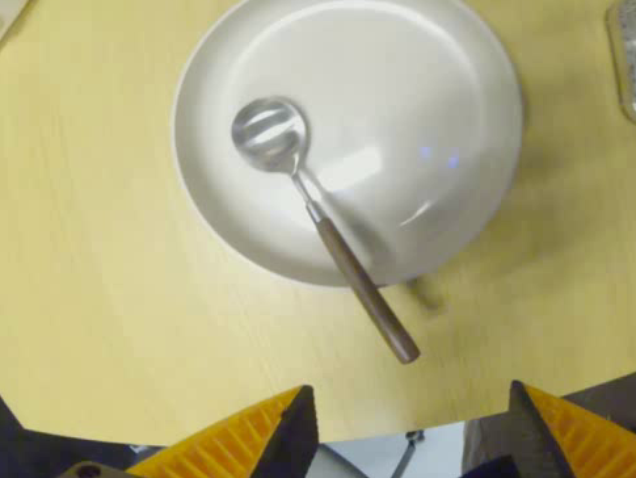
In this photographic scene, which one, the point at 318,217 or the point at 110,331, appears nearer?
the point at 318,217

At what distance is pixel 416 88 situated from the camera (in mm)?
233

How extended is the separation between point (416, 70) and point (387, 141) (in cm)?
5.2

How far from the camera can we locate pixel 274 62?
0.801ft

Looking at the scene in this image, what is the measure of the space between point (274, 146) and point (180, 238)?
102 millimetres

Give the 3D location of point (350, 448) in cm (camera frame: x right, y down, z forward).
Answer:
(6.1, 71.2, 114.4)

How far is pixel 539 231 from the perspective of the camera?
0.24m

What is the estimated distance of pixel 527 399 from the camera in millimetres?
121

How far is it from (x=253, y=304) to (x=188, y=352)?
7.8cm

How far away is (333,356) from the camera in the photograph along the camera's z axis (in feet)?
0.95

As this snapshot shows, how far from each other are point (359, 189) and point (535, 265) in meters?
0.12

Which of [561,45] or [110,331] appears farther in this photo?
[110,331]

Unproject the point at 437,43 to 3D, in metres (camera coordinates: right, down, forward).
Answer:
(0.064, -0.132, 0.222)

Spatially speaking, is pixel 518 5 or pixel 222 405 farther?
pixel 222 405

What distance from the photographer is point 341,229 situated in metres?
0.26

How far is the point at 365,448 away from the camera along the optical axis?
44.83 inches

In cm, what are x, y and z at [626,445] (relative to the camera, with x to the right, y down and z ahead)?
(7.8, 6.6, 8.1)

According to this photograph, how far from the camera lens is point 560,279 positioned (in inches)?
9.65

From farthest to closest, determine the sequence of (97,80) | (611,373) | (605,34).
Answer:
(97,80) > (611,373) > (605,34)

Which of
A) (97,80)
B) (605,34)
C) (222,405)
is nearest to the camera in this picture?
(605,34)

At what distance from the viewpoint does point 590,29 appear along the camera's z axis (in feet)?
0.68

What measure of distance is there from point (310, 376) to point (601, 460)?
9.34 inches

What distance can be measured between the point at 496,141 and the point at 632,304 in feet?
0.55
